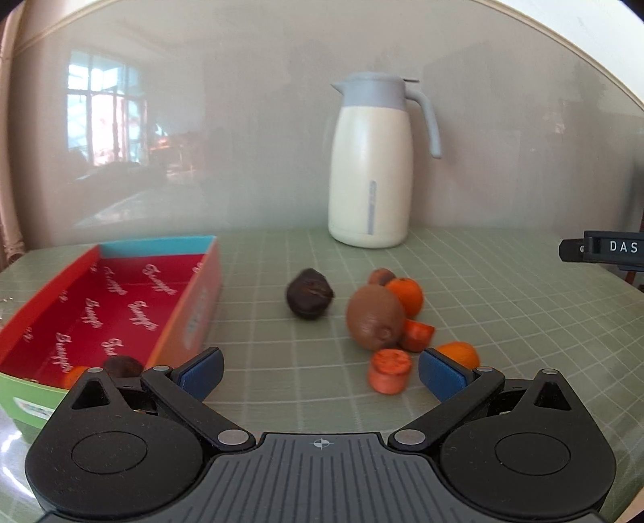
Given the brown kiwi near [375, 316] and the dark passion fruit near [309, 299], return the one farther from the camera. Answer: The dark passion fruit.
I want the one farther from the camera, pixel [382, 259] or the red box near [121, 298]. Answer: Pixel [382, 259].
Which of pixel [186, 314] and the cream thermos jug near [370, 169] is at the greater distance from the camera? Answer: The cream thermos jug near [370, 169].
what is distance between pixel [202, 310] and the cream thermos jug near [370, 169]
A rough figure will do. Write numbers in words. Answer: Two hundred eighty-six millimetres.
